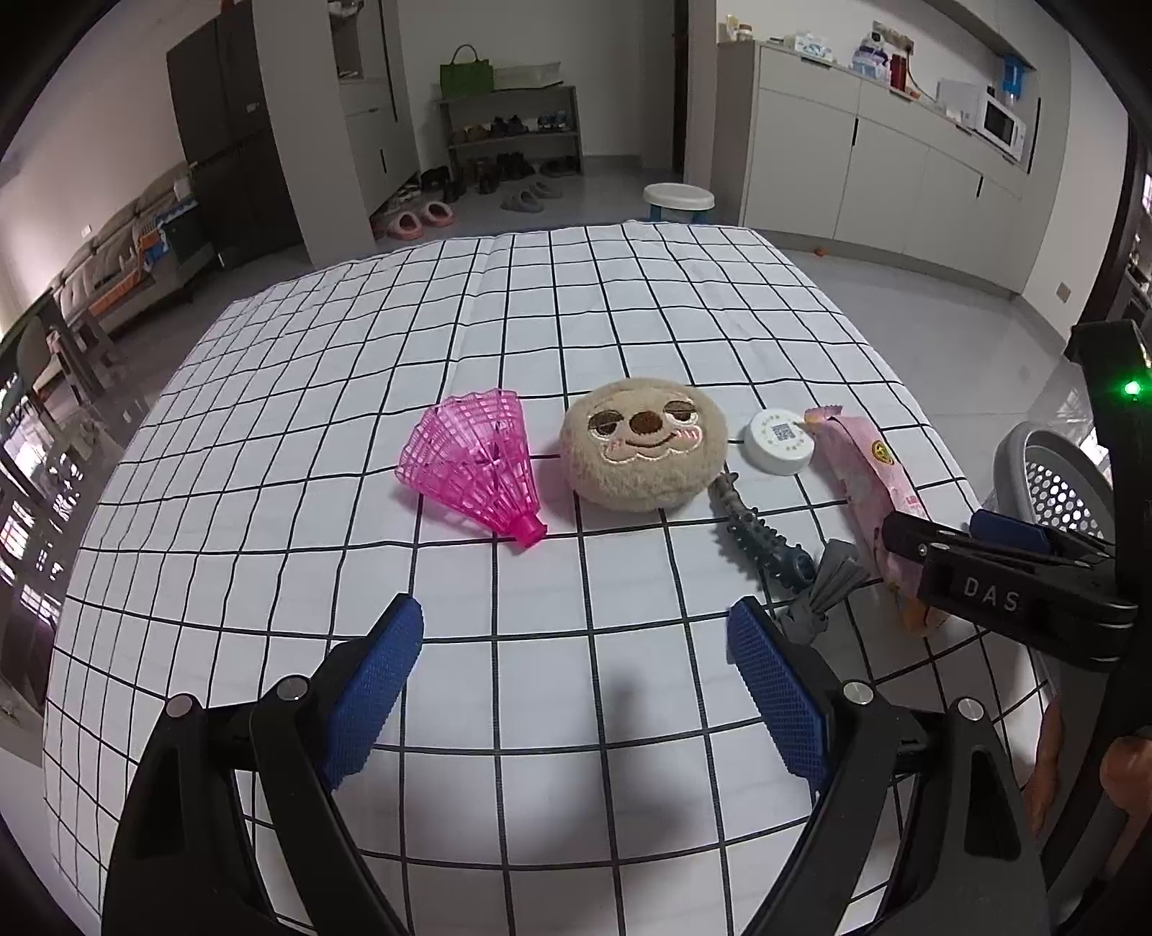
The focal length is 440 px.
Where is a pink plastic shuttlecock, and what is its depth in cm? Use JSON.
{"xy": [466, 456], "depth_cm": 18.5}
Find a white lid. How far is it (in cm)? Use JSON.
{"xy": [777, 446], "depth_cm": 21.1}
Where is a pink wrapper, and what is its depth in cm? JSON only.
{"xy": [878, 489], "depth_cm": 17.5}
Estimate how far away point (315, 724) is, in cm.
6.1
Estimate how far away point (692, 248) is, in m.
0.39
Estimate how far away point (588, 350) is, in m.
0.28
